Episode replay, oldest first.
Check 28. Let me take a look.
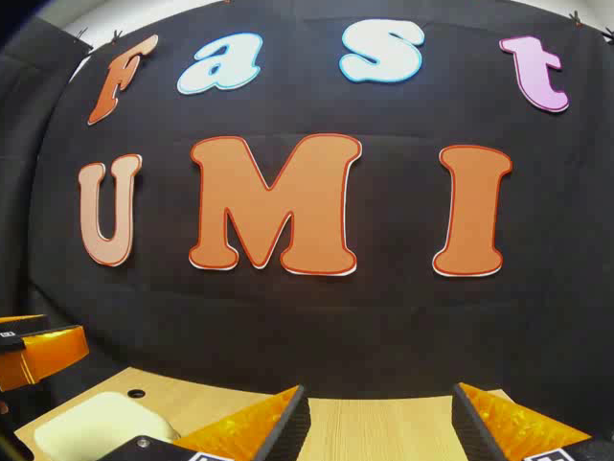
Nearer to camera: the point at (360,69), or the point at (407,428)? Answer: The point at (407,428).
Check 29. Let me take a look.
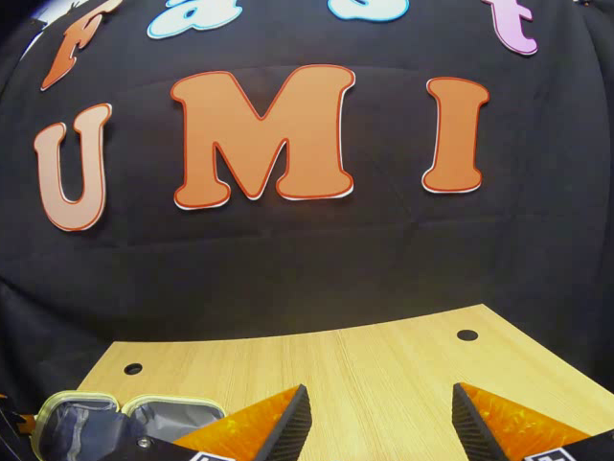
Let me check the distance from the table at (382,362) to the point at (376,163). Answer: ~0.470 m.
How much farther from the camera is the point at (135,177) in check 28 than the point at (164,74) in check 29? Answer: 0.157 m.
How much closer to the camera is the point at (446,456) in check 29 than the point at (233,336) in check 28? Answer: 0.364 m.
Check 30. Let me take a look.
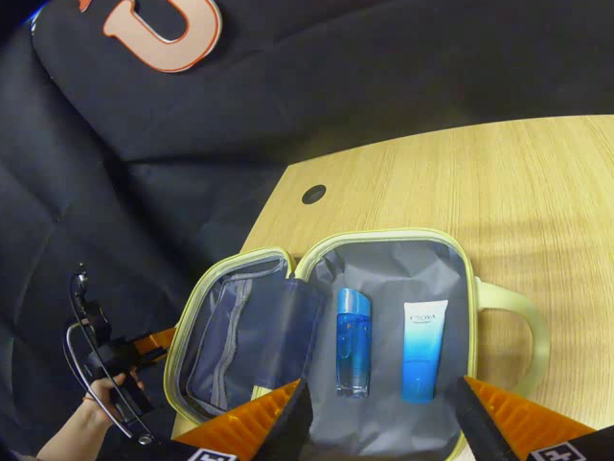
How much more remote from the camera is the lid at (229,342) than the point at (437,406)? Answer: ~0.189 m.
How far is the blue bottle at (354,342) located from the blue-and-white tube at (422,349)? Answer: ~0.076 m.
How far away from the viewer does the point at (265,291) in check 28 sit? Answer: ~0.638 m.
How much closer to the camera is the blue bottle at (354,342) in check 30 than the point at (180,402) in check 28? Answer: 0.307 m.
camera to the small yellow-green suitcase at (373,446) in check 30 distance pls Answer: ~0.240 m.
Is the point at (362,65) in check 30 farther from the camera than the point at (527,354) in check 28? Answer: Nope.
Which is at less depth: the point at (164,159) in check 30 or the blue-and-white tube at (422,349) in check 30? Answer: The blue-and-white tube at (422,349) in check 30.
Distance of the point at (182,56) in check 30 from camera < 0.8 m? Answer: Yep.
